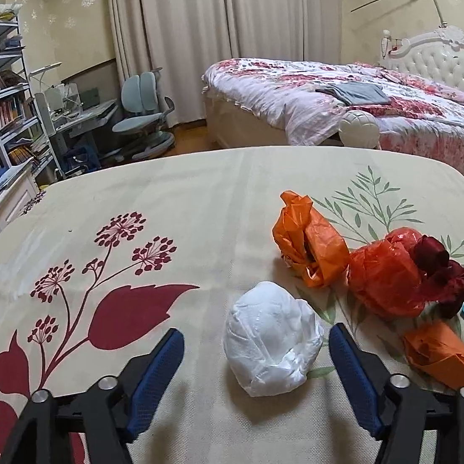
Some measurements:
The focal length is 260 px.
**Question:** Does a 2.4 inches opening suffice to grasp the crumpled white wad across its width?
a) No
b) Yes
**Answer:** b

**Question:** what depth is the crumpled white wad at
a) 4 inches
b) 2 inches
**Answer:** a

